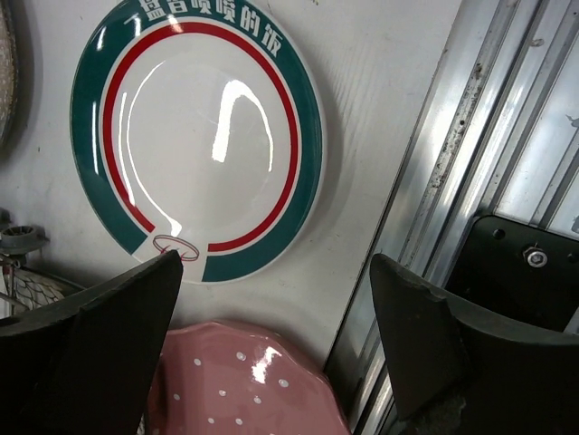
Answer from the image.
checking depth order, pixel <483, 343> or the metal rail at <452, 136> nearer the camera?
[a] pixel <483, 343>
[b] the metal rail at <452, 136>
[a] pixel <483, 343>
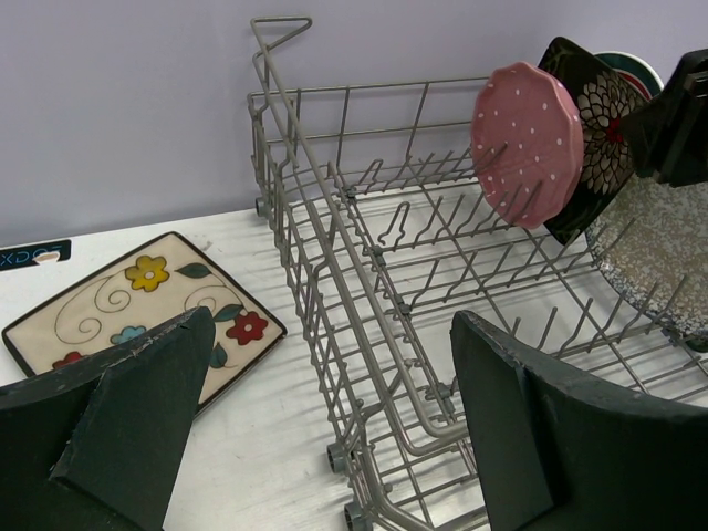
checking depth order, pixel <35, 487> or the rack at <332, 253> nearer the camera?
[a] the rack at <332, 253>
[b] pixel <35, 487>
[b] pixel <35, 487>
